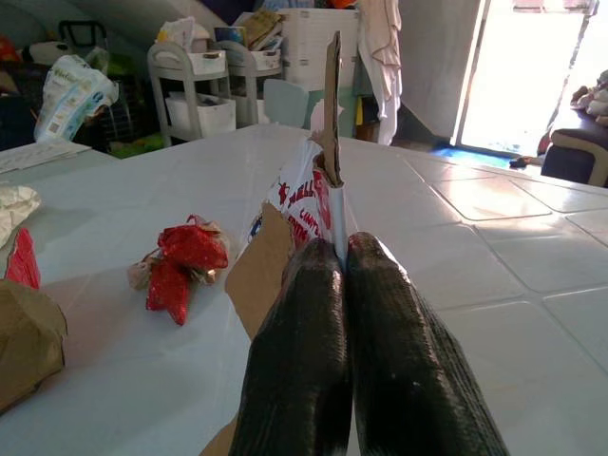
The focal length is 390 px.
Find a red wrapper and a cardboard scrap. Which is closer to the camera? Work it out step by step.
Red wrapper: pixel (169, 279), depth: about 26.2 cm
Cardboard scrap: pixel (32, 322), depth: about 19.5 cm
Depths: 19.5 < 26.2
Closer: cardboard scrap
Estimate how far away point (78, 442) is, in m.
0.185
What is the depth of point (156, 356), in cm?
23.3
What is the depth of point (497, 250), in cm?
35.7
